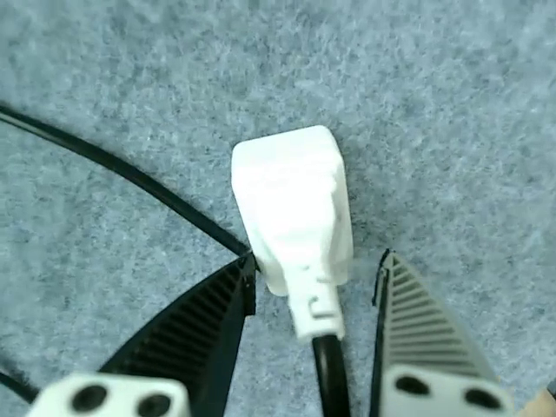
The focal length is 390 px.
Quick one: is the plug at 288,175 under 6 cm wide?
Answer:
Yes.
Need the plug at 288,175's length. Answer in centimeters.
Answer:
5.7 cm.
